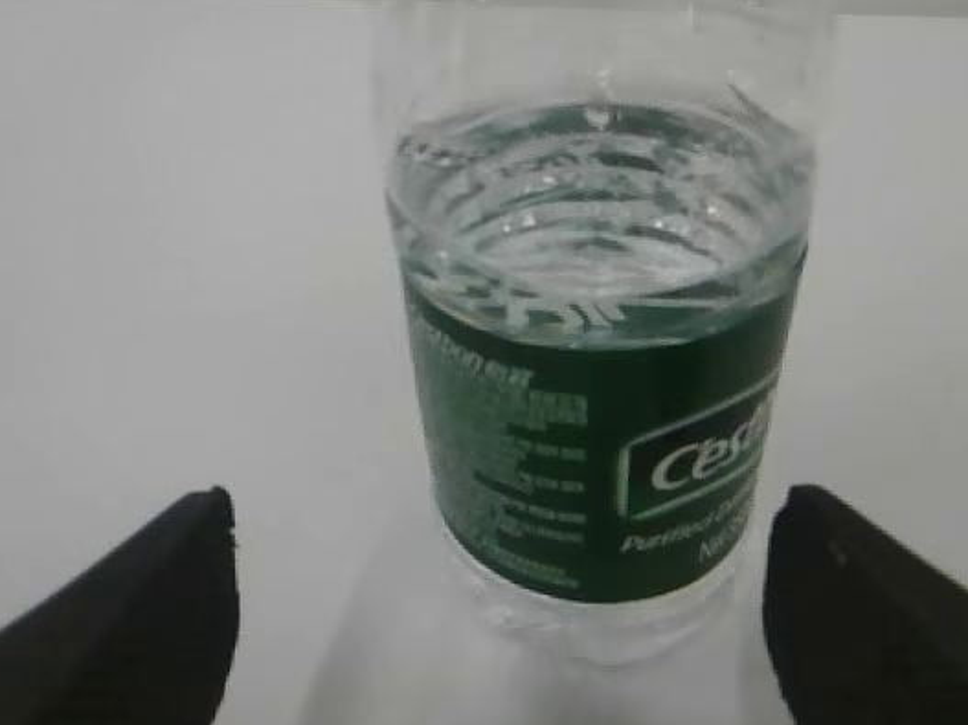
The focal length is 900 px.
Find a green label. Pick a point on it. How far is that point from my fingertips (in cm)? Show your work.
Where the fingertips would meet: pixel (494, 519), depth ≈ 12.1 cm
Green label: pixel (596, 472), depth ≈ 13.2 cm
Ahead = object depth - fingertip depth = 13.2 - 12.1 = 1.1 cm
Right of the fingertips ≈ 1.5 cm
Down from the fingertips ≈ -0.5 cm
Straight-line distance = √(ahead² + right² + down²) = √(1.1² + 1.5² + (-0.5)²) = 1.9 cm
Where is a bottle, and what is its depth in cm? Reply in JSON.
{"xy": [599, 87], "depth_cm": 35.2}
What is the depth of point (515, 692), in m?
0.168
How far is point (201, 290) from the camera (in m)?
0.270
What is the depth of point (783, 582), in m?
0.113
